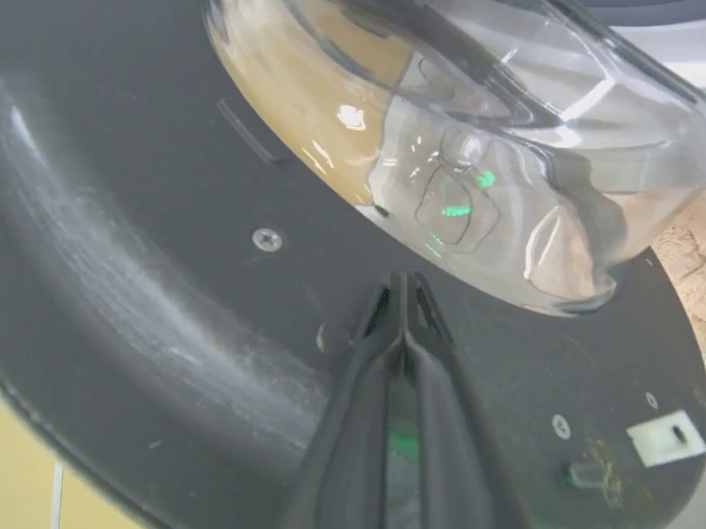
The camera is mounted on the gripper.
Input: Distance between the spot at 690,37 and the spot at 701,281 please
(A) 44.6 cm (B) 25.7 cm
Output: (B)
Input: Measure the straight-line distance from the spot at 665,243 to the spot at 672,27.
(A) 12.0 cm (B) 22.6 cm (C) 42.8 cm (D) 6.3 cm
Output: (B)
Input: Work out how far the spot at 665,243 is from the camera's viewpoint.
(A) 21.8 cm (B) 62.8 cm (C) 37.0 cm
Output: (C)
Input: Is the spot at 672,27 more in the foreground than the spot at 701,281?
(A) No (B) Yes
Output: (B)
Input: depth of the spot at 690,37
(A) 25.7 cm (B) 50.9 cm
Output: (A)
